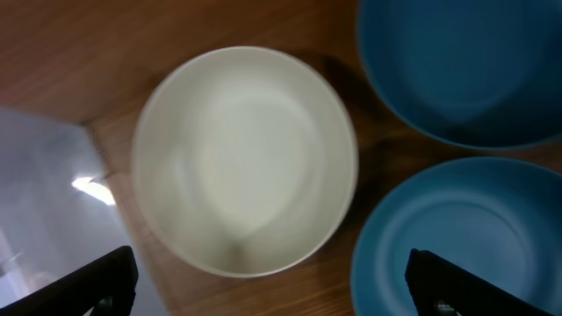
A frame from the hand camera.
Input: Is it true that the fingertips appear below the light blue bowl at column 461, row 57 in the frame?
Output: yes
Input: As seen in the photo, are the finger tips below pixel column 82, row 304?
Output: no
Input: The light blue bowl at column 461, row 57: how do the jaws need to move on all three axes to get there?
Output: 7 in to the right / 2 in up / 8 in forward
